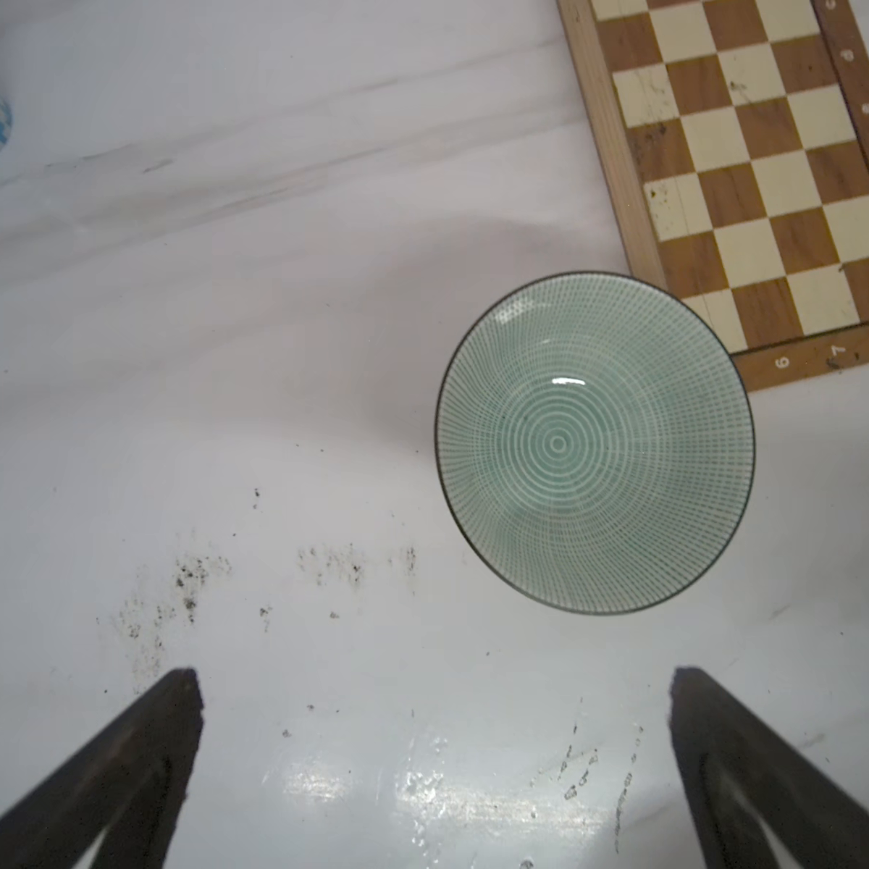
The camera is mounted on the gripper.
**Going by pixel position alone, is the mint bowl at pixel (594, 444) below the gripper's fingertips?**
No.

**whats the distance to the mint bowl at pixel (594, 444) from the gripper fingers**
148mm.

